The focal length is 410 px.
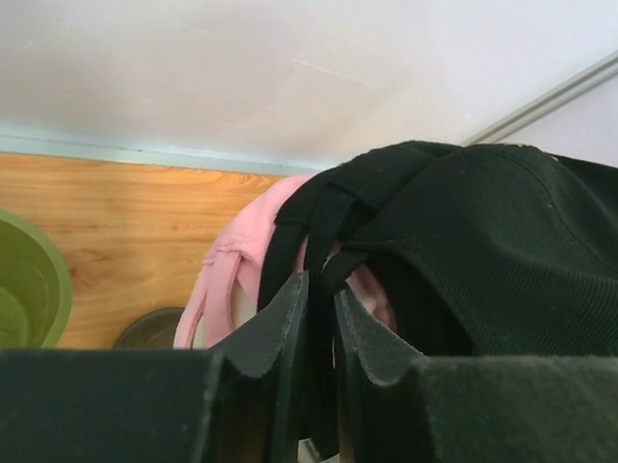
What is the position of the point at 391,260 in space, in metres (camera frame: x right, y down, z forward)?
(0.029, 0.010, 0.143)

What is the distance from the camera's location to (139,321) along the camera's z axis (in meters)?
0.501

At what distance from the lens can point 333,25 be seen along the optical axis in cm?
46.8

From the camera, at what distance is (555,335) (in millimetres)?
122

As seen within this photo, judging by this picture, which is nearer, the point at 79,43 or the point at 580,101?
the point at 79,43

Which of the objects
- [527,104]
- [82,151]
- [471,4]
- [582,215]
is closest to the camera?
[582,215]

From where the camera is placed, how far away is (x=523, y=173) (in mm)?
152

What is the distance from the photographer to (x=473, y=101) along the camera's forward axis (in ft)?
2.334

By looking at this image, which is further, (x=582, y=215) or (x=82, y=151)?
(x=82, y=151)

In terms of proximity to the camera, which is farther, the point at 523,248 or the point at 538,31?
the point at 538,31

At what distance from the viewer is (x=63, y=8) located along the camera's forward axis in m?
0.376

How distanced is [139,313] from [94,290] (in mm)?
60

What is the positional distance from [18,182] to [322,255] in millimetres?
504

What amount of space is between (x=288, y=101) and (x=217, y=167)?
171 mm

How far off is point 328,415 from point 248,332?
0.221 ft

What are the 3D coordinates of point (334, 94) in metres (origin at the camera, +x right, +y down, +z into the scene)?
(0.038, -0.200, 0.600)

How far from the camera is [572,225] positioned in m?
0.147

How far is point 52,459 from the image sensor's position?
3.0cm

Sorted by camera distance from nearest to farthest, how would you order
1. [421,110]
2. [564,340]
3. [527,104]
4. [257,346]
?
[257,346] → [564,340] → [421,110] → [527,104]

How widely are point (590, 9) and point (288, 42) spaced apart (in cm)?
42.2

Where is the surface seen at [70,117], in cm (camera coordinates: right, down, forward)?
(-29.8, -14.2, 51.6)

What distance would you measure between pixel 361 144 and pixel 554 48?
34.1cm

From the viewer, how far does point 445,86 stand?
645 mm
